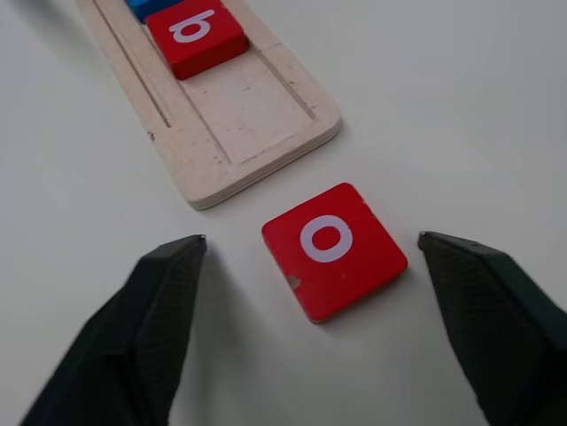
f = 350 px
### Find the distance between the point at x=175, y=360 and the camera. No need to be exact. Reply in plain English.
From the viewpoint of this photo, the point at x=175, y=360 is 77 millimeters away.

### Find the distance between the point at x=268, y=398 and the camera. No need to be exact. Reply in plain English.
From the viewpoint of this photo, the point at x=268, y=398 is 86 millimeters away.

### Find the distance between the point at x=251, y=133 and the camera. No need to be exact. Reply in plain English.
From the viewpoint of this photo, the point at x=251, y=133 is 116 millimeters away.

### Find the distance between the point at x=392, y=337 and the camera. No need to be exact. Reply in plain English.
From the viewpoint of this photo, the point at x=392, y=337 is 90 millimeters away.

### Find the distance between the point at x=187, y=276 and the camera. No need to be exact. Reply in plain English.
From the viewpoint of this photo, the point at x=187, y=276 is 87 millimeters away.

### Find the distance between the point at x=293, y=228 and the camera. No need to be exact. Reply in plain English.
From the viewpoint of this photo, the point at x=293, y=228 is 96 millimeters away.

